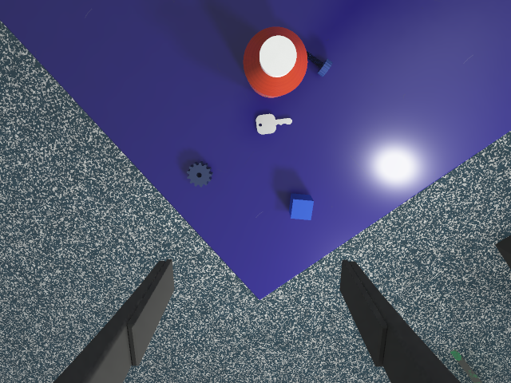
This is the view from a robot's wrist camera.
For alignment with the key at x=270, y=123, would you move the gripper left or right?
right
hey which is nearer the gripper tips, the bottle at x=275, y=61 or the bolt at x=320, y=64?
the bottle
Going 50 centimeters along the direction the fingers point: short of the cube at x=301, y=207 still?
no
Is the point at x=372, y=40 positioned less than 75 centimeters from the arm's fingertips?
yes
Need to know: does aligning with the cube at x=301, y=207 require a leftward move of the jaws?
no
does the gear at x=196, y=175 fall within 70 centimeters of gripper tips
yes
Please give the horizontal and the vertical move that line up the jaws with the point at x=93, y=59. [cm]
19.9 centimeters left, 12.2 centimeters up
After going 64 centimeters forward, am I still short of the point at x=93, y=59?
no
